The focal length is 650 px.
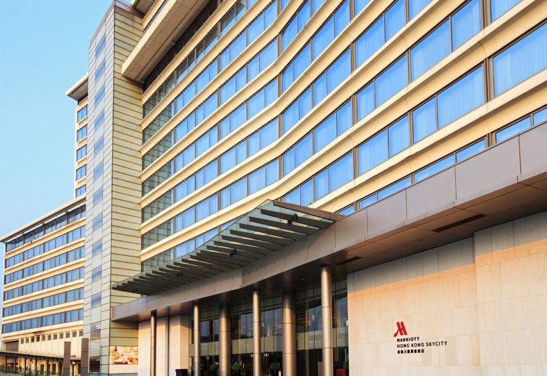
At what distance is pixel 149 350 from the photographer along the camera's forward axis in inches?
2076

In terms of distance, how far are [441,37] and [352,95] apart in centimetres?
614

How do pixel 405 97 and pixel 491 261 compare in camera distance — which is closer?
pixel 491 261

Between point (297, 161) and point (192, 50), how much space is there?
19.8m

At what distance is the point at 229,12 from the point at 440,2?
75.4 ft

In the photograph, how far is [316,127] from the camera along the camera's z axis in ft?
108

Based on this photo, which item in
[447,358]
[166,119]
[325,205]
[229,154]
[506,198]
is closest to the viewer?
[506,198]

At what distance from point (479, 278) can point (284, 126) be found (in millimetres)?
17546

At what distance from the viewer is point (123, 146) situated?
2274 inches

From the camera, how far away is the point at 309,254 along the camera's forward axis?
2866 centimetres

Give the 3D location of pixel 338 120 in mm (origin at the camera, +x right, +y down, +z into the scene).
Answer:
(3075, -3211, 31000)

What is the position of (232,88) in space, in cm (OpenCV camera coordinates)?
(-272, -669, 4359)

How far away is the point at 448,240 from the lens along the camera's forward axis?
2397cm

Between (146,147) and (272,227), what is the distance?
31347 mm

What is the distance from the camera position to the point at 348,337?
29.9 metres

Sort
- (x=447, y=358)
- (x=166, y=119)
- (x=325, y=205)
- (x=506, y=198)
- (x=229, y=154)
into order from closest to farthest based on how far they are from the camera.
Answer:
(x=506, y=198), (x=447, y=358), (x=325, y=205), (x=229, y=154), (x=166, y=119)

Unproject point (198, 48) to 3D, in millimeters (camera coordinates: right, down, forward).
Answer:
(-5700, -10598, 49594)

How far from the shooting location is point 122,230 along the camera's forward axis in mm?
55500

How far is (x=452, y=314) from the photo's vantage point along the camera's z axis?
23.9m

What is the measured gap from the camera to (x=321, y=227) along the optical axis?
2761 centimetres

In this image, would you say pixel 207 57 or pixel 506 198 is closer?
pixel 506 198

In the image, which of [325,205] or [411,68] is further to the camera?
[325,205]

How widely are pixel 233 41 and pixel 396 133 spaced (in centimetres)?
2033
